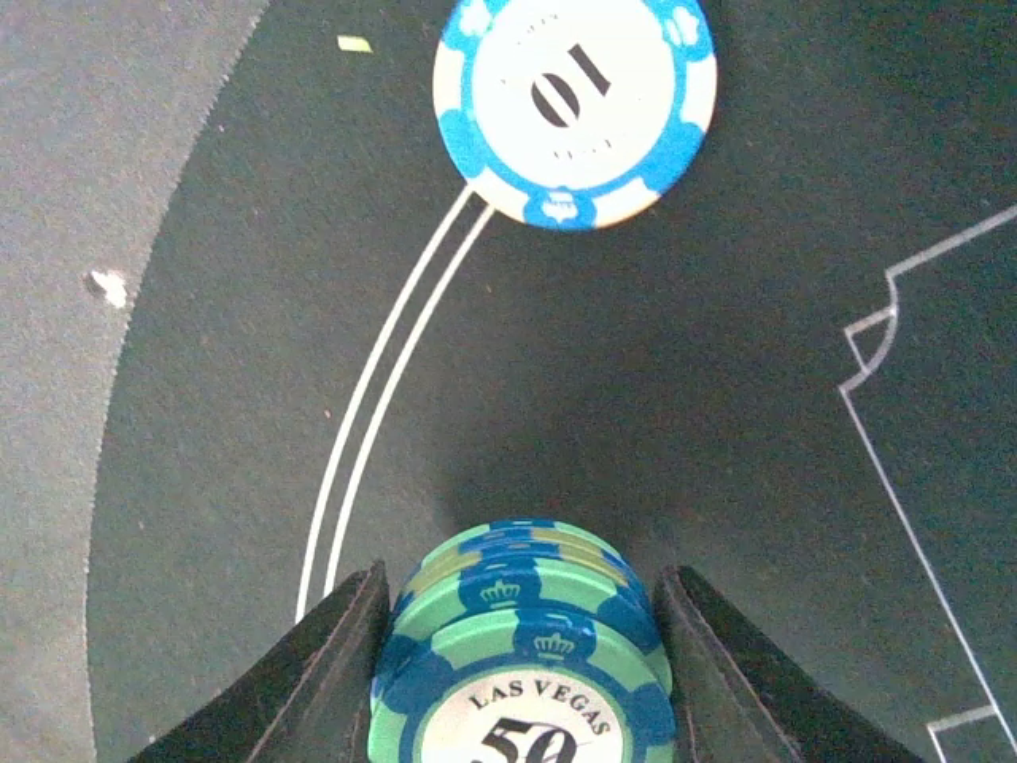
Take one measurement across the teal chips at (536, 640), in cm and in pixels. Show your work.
Physical size ≈ 3.6 cm
Edge pixels: (386, 640), (661, 640)
Apparent size = 661 - 386 = 275 px
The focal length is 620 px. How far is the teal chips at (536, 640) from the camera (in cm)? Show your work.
Distance from the camera = focal length · physical size / apparent size = 620 · 3.6 / 275 = 8.1 cm
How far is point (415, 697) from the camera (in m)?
0.075
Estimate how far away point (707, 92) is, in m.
0.085
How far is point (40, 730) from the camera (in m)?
0.140
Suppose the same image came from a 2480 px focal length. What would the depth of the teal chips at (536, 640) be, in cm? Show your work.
Distance from the camera = focal length · physical size / apparent size = 2480 · 3.6 / 275 = 32.5 cm
